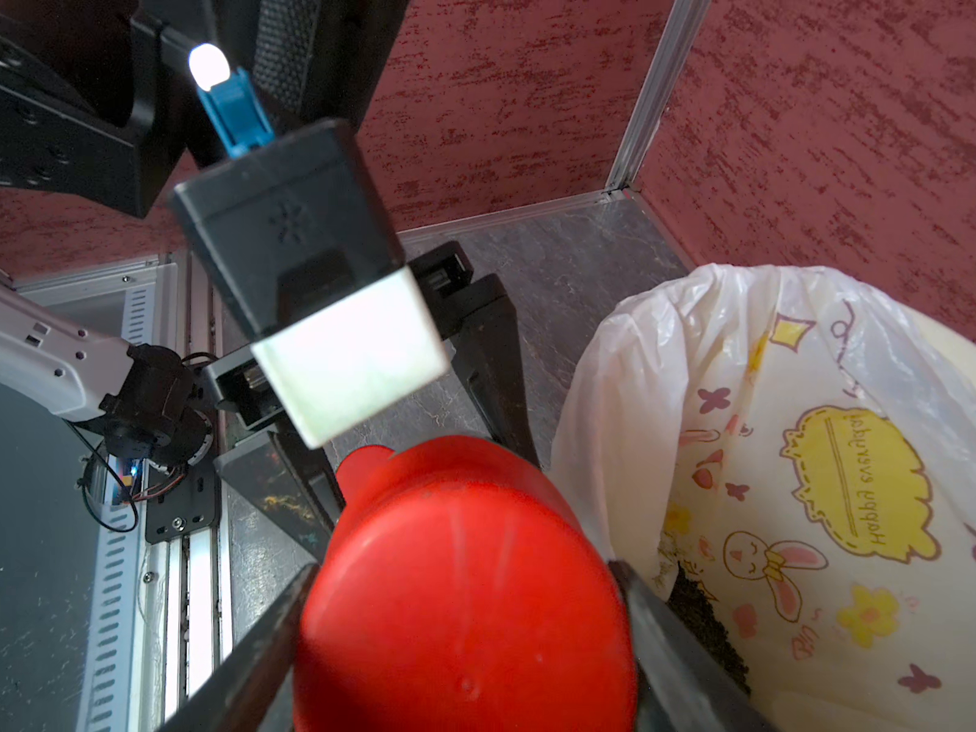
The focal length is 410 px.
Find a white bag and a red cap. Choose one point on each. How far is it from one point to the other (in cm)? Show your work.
White bag: pixel (779, 448), depth: about 28.0 cm
Red cap: pixel (466, 616), depth: about 7.4 cm
Gap in the image plane: about 21.9 cm
Depth gap = 28.0 - 7.4 = 20.6 cm
Distance = sqrt(gap in the image plane^2 + depth gap^2) = sqrt(21.9^2 + 20.6^2) = 30.1 cm
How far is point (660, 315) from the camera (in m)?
0.229
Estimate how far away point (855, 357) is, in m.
0.238
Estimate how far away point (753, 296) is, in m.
0.246
